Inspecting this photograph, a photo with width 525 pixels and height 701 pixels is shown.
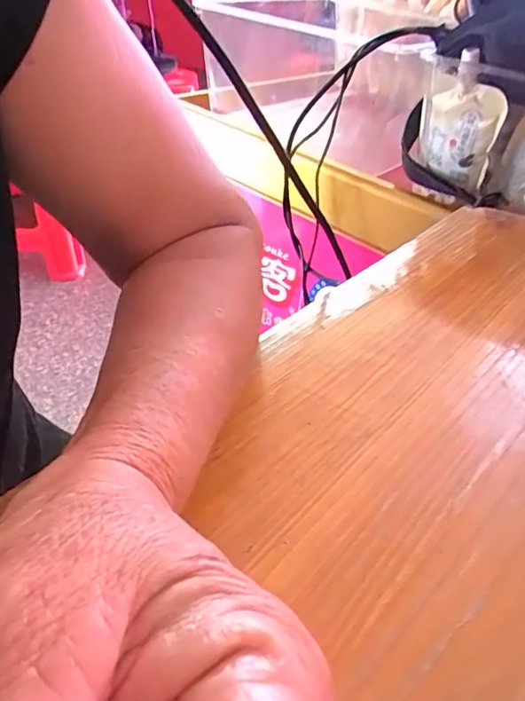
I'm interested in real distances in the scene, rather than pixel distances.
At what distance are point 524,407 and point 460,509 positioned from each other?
3.14 inches

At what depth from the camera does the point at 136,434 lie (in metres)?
0.158

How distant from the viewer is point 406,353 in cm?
30.1

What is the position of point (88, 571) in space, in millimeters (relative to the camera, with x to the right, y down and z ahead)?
(-30, 38, 93)

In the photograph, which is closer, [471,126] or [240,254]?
[240,254]

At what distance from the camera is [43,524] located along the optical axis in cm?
10.8

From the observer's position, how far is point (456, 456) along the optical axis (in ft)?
0.799

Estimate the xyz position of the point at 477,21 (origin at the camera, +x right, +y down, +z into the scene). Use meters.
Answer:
(0.198, -0.302, 0.501)

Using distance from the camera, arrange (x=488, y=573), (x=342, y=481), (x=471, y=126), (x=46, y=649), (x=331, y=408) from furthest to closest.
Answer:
(x=471, y=126), (x=331, y=408), (x=342, y=481), (x=488, y=573), (x=46, y=649)

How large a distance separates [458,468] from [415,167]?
0.437 m

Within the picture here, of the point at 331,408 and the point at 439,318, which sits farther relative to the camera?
the point at 439,318

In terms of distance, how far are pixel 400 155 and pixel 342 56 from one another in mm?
405

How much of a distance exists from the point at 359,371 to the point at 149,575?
0.686 feet

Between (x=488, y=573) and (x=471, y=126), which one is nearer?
(x=488, y=573)

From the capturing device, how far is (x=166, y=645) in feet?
0.290

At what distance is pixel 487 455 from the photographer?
0.807 feet

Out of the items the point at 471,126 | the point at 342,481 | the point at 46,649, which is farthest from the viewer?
the point at 471,126

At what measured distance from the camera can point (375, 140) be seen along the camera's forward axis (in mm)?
603

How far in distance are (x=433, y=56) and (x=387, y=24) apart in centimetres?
37.5

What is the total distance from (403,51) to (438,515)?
0.490m

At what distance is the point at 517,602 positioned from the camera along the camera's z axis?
0.630 feet

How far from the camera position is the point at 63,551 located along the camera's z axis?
0.320ft

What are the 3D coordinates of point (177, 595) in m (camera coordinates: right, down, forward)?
(-0.015, 0.042, 0.094)
